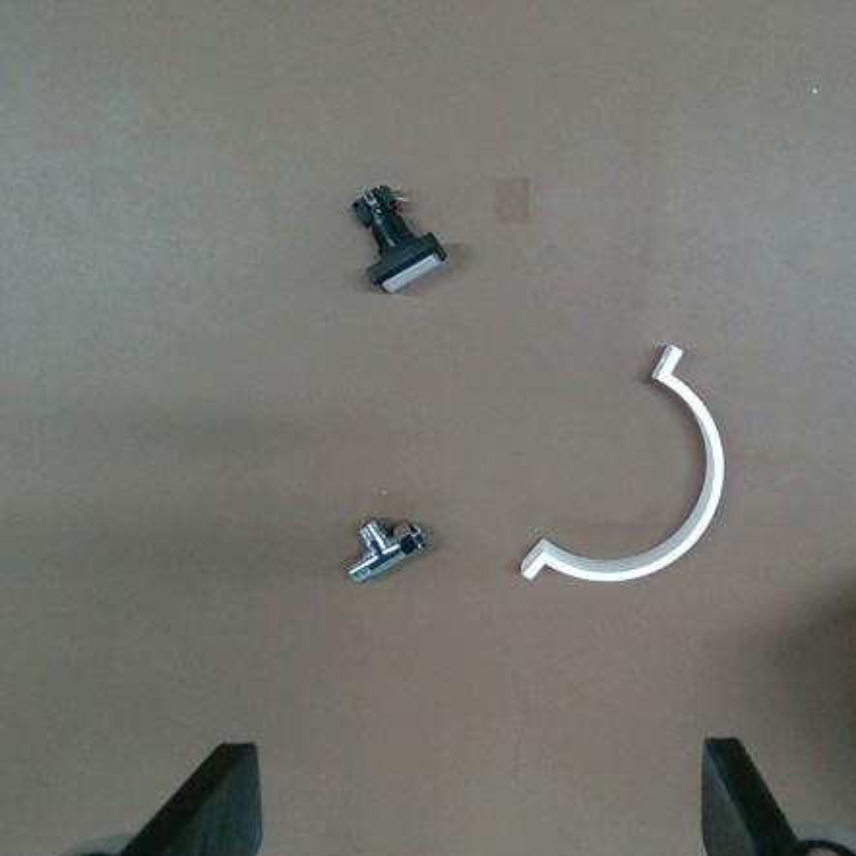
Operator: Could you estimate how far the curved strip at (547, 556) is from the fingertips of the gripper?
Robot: 37.8 cm.
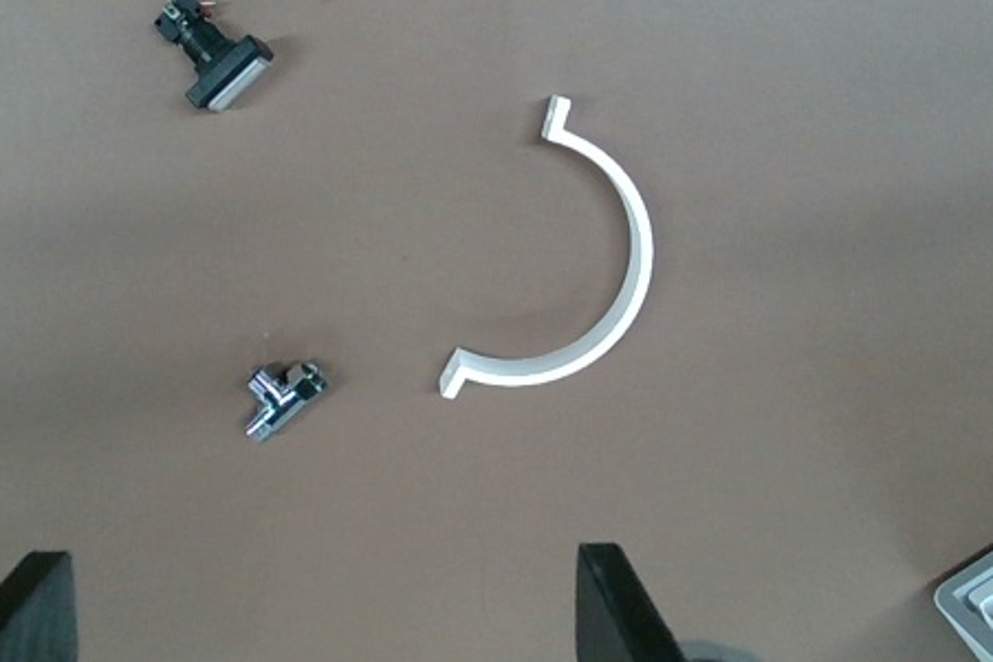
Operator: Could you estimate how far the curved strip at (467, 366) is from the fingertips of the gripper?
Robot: 36.7 cm.
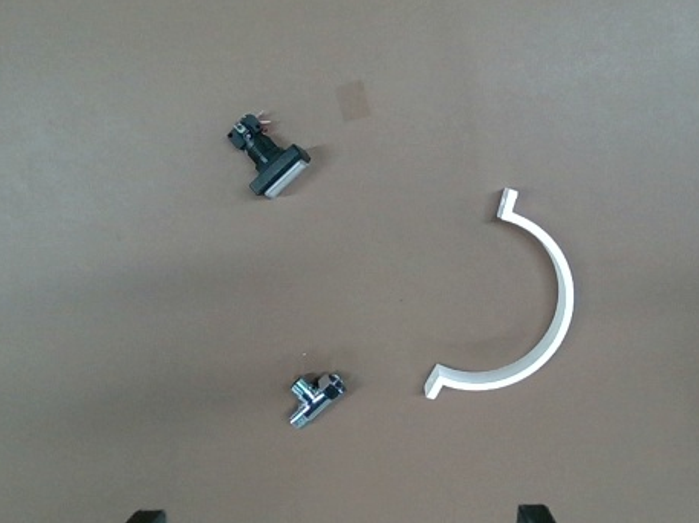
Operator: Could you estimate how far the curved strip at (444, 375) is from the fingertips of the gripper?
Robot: 36.9 cm.
